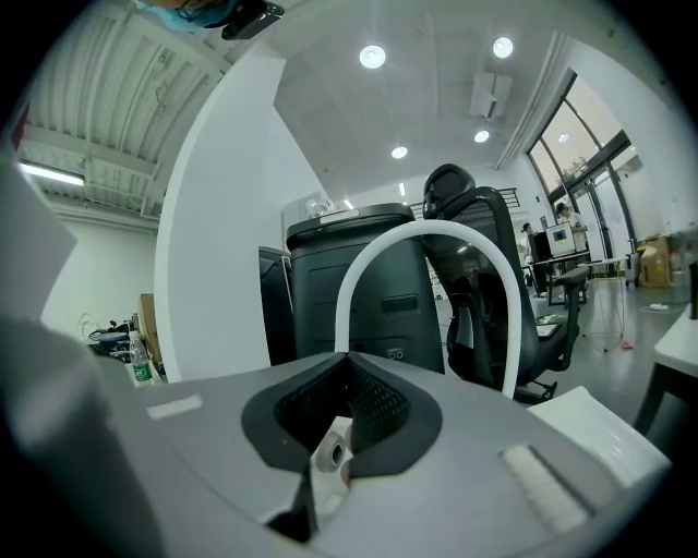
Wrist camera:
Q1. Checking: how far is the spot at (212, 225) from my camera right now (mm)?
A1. Approximately 321 millimeters.

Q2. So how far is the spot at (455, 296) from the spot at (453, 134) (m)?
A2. Approximately 6.273 meters.

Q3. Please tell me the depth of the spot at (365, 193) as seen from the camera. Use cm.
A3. Approximately 615.0 centimeters.

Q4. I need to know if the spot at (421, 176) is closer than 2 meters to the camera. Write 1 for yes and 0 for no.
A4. 0

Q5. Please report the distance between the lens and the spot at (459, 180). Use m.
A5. Approximately 0.497 meters.

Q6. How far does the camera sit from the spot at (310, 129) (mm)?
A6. Approximately 3811 millimeters.

